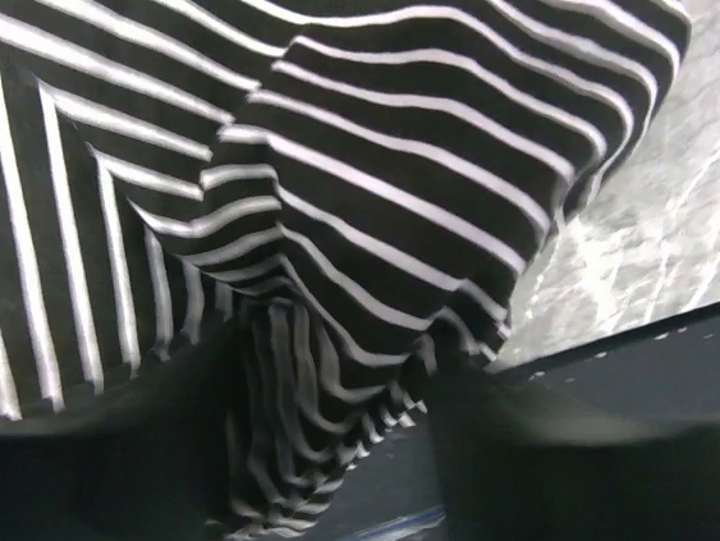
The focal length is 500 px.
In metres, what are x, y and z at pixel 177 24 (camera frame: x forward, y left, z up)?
(0.123, 0.046, 0.062)

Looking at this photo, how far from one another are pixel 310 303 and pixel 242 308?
27mm

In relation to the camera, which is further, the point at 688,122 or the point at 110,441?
the point at 688,122

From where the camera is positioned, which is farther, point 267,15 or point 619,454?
point 267,15

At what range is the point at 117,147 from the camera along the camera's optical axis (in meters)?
0.129

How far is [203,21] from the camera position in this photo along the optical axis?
0.408 feet

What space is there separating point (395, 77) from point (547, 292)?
0.132 m

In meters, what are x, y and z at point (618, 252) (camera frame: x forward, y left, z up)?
(0.216, -0.111, 0.008)

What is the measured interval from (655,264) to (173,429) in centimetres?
21.3

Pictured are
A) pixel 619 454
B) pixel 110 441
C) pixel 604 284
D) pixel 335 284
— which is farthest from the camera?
pixel 604 284

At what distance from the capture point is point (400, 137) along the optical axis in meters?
0.119

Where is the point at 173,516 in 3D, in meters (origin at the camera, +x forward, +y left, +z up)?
(0.094, 0.035, -0.046)

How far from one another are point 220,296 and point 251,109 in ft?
0.178

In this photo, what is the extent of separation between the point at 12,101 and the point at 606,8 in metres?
0.155

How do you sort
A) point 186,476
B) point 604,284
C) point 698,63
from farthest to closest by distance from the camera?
point 604,284
point 698,63
point 186,476

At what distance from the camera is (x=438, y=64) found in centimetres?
12.0

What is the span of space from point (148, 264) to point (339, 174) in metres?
0.066

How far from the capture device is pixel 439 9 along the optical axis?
12.1 cm

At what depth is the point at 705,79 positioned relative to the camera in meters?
0.195

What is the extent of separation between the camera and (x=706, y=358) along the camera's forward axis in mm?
245

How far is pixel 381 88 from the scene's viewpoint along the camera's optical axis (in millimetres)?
122

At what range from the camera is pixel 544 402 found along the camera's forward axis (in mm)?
87

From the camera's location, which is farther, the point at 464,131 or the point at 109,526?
the point at 464,131
